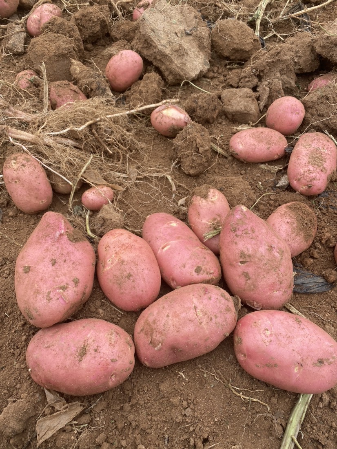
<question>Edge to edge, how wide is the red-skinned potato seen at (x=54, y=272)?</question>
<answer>Approx. 8.1cm</answer>
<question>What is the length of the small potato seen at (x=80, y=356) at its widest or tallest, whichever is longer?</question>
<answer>Approx. 10.2cm</answer>
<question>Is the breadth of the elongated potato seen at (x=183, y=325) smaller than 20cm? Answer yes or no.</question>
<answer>Yes</answer>
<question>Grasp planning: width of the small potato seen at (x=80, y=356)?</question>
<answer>Approx. 7.2cm</answer>
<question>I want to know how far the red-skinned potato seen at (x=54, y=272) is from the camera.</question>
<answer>Approx. 39.2cm</answer>
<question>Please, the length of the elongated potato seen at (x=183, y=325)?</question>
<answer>Approx. 10.6cm</answer>
